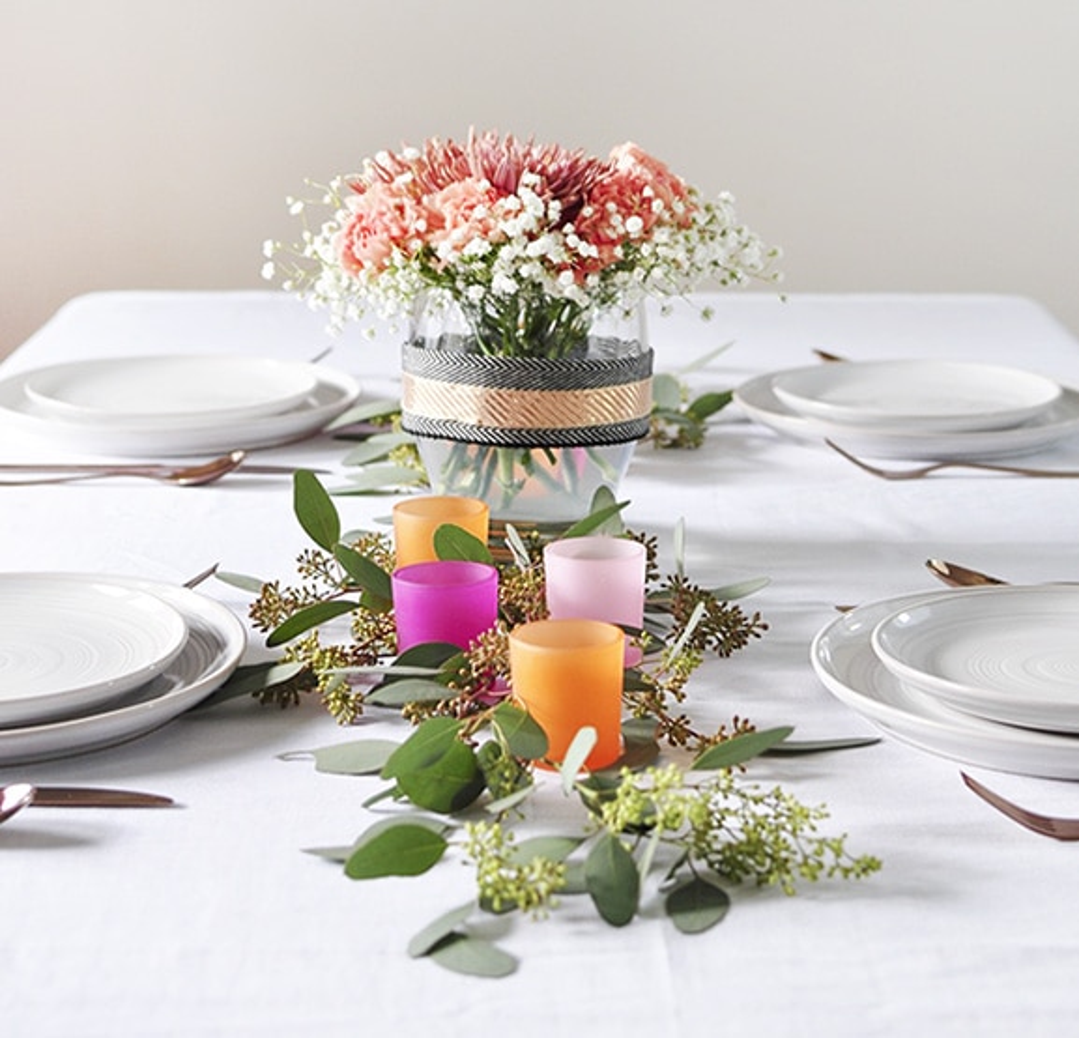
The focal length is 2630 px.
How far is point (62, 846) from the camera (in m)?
1.238
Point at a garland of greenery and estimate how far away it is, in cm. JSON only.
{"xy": [505, 741], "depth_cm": 127.2}
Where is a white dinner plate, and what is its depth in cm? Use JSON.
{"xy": [169, 388], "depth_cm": 216.0}
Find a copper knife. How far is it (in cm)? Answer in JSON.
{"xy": [96, 797], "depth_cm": 127.9}
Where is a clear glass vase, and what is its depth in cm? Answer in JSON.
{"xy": [526, 414], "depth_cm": 166.2}
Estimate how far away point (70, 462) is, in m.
1.957
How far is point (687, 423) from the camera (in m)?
2.029
